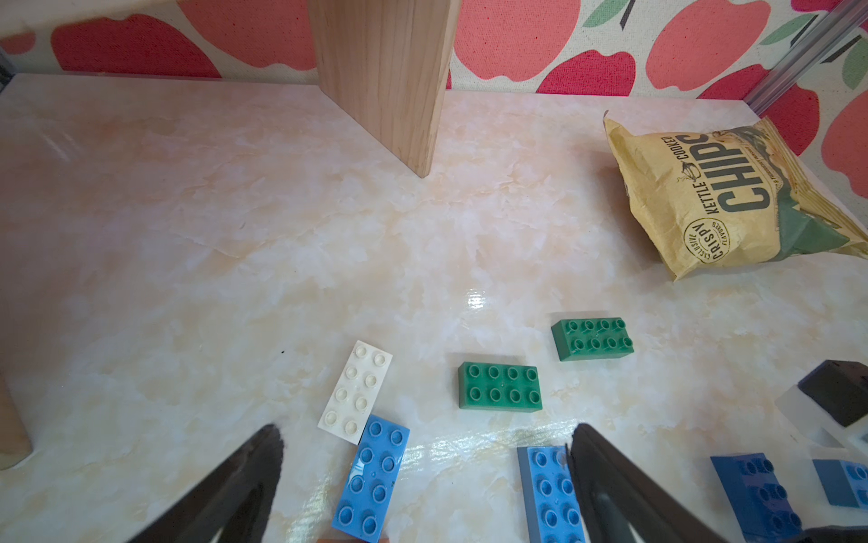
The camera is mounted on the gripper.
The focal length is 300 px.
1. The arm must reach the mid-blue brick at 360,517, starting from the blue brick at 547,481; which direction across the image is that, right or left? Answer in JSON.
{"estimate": "left"}
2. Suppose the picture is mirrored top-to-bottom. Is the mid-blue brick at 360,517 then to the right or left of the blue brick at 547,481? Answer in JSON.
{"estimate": "left"}
